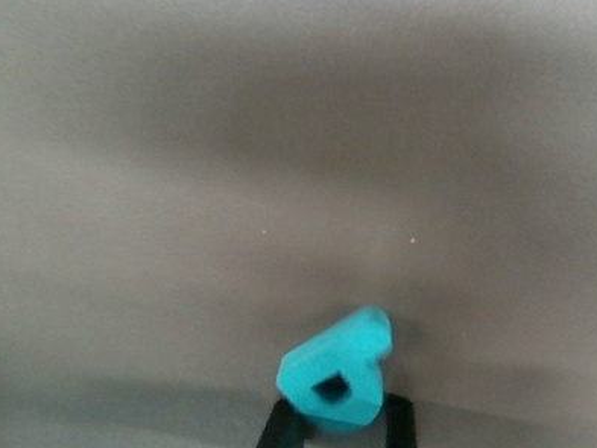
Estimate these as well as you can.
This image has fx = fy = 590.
what depth is the surface at x=0, y=251 at
(in cm) Roughly is fine.

About 15 centimetres.

How far does the camera sit from the surface at x=269, y=427 in cm? Roughly is fine.

About 15 centimetres.

Tell me if the surface at x=482, y=438 is beyond 40 centimetres from the camera.

No.

Less than 8.1 centimetres from the camera: is that where the surface at x=246, y=298 is?

No.

